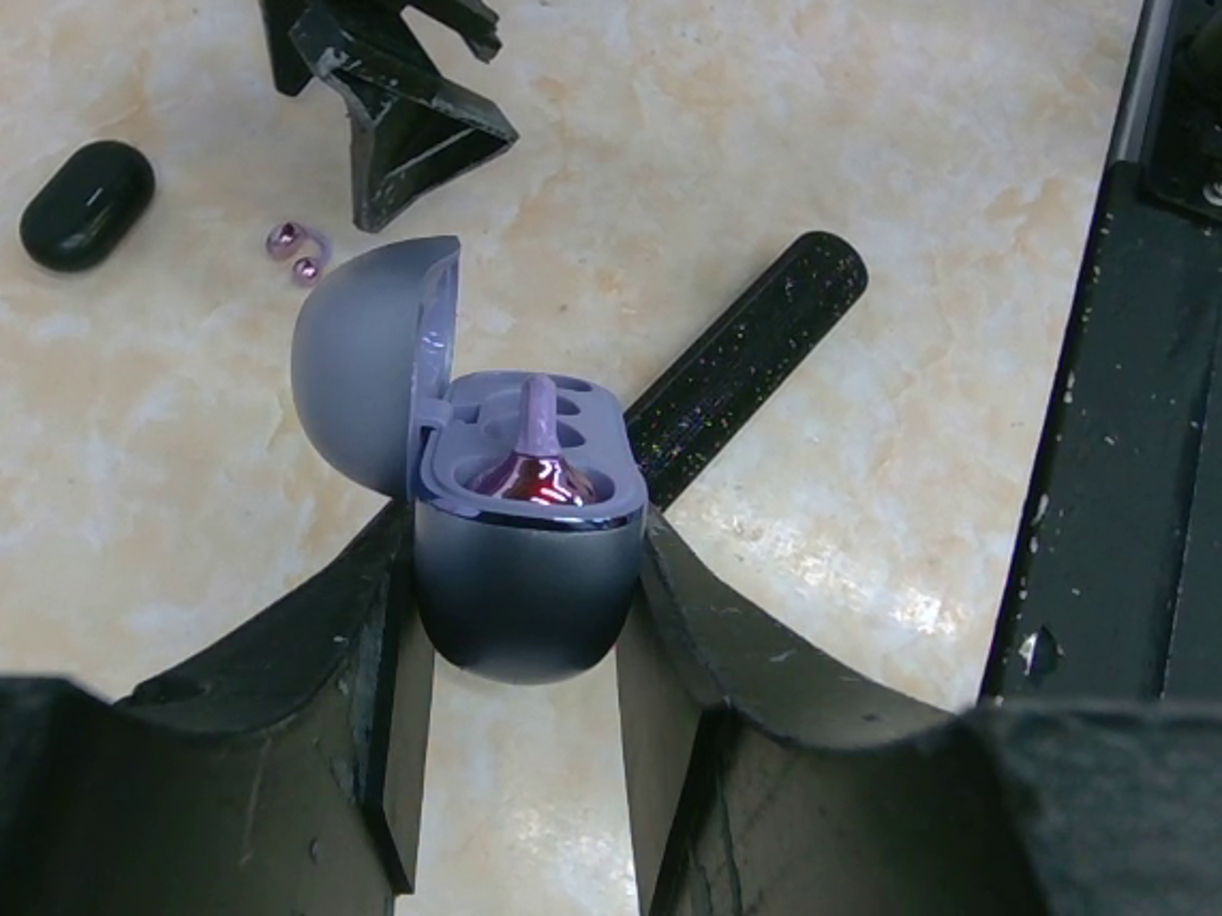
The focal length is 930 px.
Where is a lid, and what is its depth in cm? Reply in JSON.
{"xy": [377, 315], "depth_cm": 10.3}
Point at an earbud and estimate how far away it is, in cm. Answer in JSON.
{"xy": [289, 236], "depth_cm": 41.9}
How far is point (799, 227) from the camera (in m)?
0.45
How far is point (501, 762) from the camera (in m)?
0.35
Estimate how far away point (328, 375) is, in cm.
10.2
